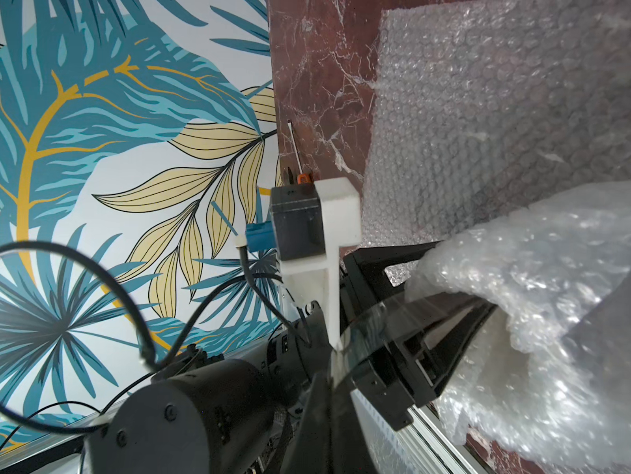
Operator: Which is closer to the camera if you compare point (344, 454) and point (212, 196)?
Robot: point (344, 454)
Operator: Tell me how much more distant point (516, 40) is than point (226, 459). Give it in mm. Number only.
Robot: 52
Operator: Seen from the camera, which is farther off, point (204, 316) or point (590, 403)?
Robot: point (204, 316)
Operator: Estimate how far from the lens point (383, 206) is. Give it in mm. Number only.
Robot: 320
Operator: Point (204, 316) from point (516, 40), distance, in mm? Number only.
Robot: 751
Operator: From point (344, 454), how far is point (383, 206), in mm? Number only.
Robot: 281
